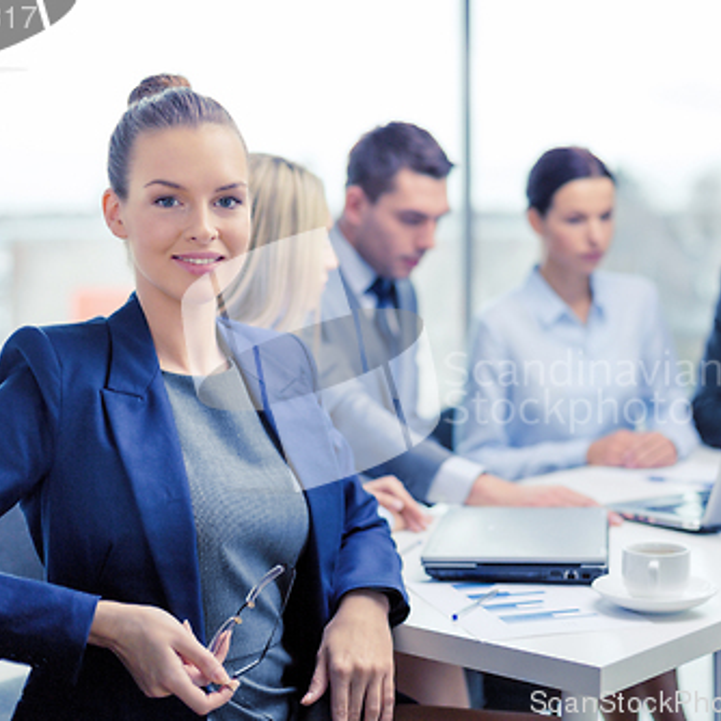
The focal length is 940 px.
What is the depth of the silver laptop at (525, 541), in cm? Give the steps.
Edge pixels: (422, 547), (608, 547)
True size ~ 26.4 cm
Apparent size = 608 - 422 = 186 px
Depth = focal length * true size / apparent size = 940 * 26.4 / 186 = 133.4 cm
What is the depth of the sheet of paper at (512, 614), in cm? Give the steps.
Edge pixels: (437, 611), (641, 618)
True size ~ 25.7 cm
Apparent size = sqrt((641 - 437)**2 + (618 - 611)**2) = 204 px
Depth = focal length * true size / apparent size = 940 * 25.7 / 204 = 118.4 cm
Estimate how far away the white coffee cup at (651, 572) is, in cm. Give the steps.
Edge pixels: (621, 569), (690, 569)
True size ~ 8.4 cm
Apparent size = 690 - 621 = 69 px
Depth = focal length * true size / apparent size = 940 * 8.4 / 69 = 114.4 cm
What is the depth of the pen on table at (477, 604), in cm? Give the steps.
Edge pixels: (451, 619), (499, 589)
True size ~ 7.2 cm
Apparent size = sqrt((499 - 451)**2 + (619 - 589)**2) = 57 px
Depth = focal length * true size / apparent size = 940 * 7.2 / 57 = 118.7 cm
